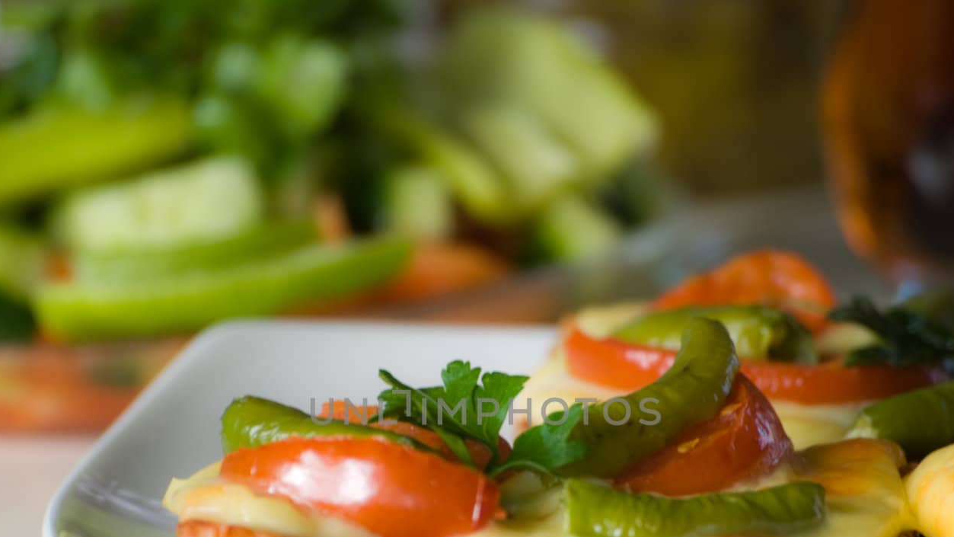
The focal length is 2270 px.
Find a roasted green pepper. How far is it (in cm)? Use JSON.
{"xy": [690, 513], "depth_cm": 31.8}
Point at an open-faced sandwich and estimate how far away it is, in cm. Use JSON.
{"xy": [568, 516], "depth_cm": 31.8}
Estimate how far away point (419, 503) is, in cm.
32.2
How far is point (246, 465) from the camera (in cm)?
33.7
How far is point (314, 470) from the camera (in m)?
0.329
